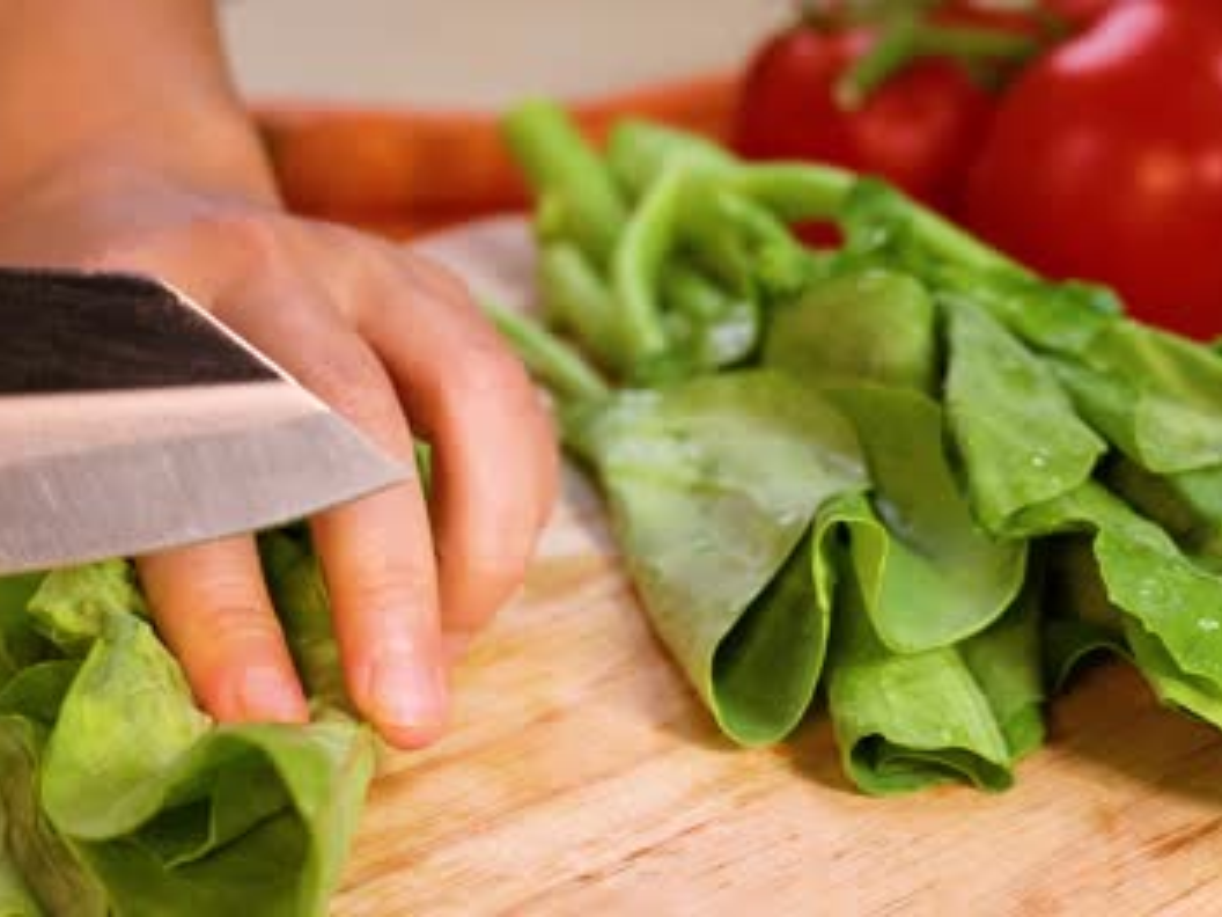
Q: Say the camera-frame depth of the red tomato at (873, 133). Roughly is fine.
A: 912 millimetres
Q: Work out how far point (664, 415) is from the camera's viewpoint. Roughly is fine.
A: 750 millimetres
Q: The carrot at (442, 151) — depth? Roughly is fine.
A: 943 millimetres
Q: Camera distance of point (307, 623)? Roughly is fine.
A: 655 millimetres
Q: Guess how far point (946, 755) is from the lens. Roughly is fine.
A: 646 millimetres
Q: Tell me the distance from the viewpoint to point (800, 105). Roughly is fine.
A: 928 millimetres
